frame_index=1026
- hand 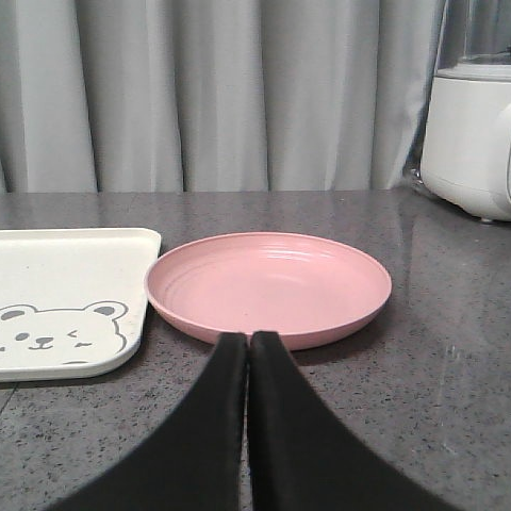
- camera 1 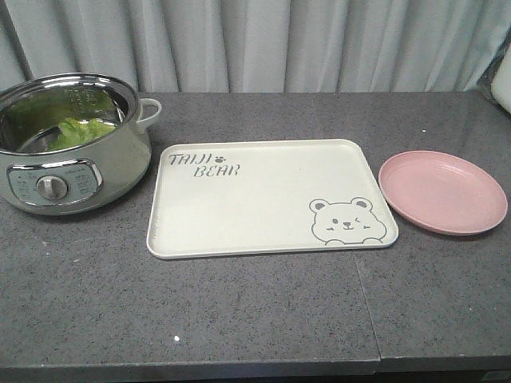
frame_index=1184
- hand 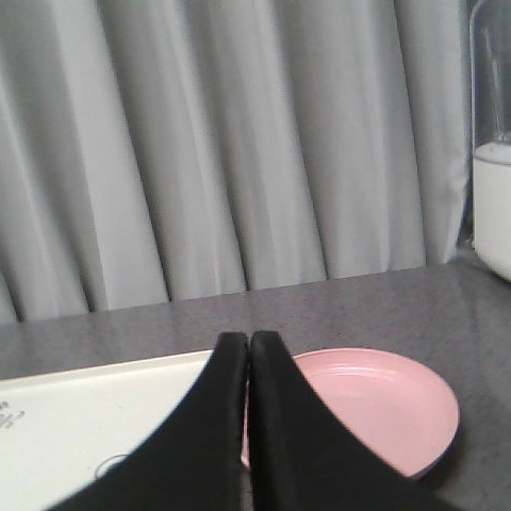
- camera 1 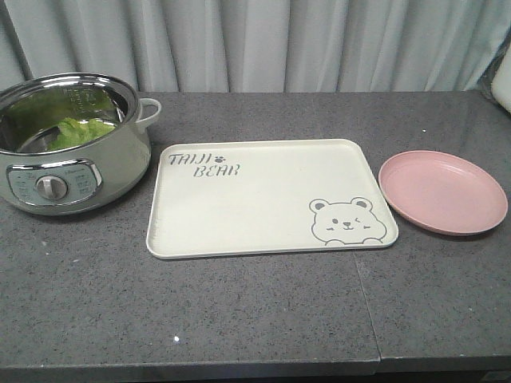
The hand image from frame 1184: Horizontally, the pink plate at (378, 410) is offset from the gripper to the right.
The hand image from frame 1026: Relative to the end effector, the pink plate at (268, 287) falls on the right.
